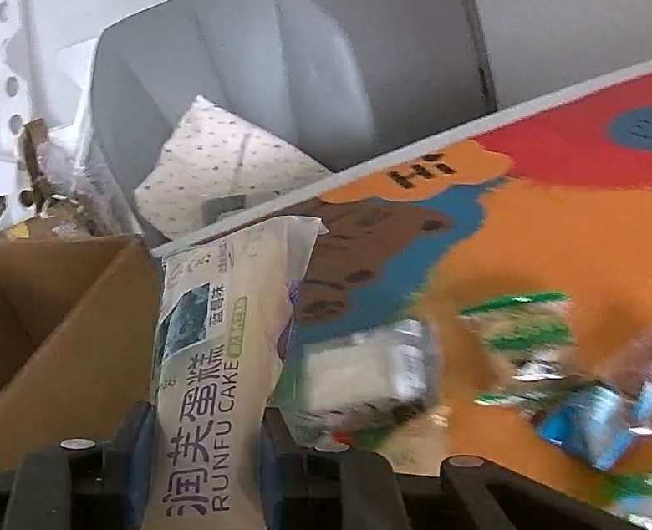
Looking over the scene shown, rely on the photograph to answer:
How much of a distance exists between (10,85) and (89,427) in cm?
166.8

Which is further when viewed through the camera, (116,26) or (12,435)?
(116,26)

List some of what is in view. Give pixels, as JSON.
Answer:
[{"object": "long pale cake pack", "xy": [222, 378]}]

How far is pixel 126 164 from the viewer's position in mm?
996

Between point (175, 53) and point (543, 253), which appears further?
point (175, 53)

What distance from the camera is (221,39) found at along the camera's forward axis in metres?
1.055

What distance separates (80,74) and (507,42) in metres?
1.298

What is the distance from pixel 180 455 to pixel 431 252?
0.331m

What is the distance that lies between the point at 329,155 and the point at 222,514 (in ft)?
3.294

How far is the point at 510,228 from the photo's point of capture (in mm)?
426

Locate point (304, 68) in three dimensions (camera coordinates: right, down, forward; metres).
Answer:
(-0.029, -0.337, 1.041)

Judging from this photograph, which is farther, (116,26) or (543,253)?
(116,26)

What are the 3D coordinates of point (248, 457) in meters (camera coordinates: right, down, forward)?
(-0.014, 0.037, 0.116)

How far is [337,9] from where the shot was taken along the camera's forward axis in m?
1.851

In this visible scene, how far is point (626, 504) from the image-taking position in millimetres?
207

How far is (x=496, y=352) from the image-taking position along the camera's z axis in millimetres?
300

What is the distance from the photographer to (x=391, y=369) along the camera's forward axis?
0.304m

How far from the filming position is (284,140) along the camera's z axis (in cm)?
109.7
